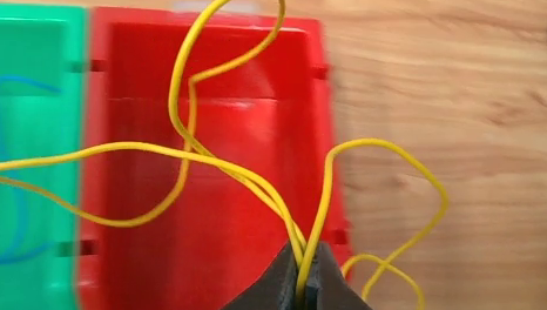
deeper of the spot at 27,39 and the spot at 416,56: the spot at 416,56
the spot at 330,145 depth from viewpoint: 25.6cm
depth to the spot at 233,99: 34.0cm
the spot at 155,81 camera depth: 31.0cm
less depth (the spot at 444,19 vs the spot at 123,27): the spot at 123,27
